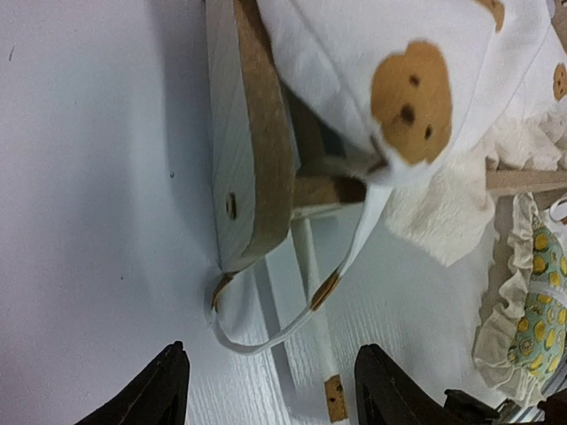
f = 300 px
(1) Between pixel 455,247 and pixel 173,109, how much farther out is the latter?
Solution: By about 13 centimetres.
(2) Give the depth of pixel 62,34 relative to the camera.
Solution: 25 centimetres, roughly.
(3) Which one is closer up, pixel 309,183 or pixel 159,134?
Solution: That's pixel 309,183.
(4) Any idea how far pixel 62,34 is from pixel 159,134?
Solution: Close to 20 centimetres.
